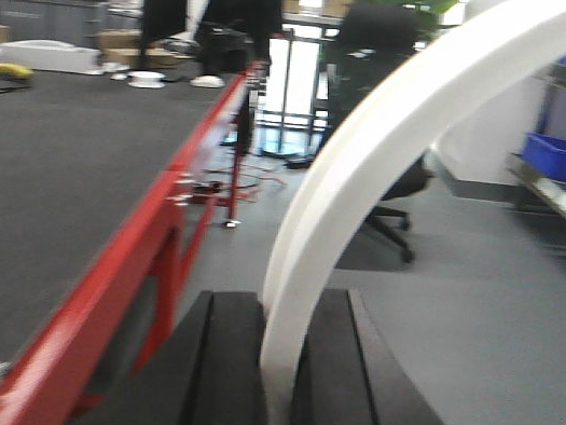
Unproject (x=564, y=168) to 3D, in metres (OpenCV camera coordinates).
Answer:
(1.287, -0.203, 2.482)

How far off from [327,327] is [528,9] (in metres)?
0.061

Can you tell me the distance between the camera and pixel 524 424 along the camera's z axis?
5.177 ft

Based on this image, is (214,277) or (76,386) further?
(214,277)

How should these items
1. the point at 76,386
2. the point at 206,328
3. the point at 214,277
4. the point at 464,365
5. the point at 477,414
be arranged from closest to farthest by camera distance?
the point at 206,328, the point at 76,386, the point at 477,414, the point at 464,365, the point at 214,277

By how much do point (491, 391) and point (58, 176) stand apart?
54.91 inches

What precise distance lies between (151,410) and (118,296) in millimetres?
673

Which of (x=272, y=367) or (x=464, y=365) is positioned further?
(x=464, y=365)

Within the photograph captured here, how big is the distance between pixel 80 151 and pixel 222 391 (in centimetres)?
114.4

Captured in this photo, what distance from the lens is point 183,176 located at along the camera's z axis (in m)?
1.075

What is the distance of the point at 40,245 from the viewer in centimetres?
76.3

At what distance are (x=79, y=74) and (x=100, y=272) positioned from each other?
4.245 feet

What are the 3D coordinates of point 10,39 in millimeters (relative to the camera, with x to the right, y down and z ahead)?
(-1058, -672, 2014)

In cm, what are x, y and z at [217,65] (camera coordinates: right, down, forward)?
(-26.1, -58.7, 208.3)

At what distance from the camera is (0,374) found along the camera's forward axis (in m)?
0.518

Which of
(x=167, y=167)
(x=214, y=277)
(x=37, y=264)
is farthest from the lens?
(x=214, y=277)

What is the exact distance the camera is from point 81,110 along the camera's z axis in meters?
1.416

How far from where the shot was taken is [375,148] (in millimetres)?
80

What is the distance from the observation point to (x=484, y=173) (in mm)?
2981

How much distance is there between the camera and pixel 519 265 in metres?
2.413

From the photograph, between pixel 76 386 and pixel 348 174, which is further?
pixel 76 386

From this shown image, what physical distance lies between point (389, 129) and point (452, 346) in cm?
192.1

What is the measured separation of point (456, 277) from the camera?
227.3cm
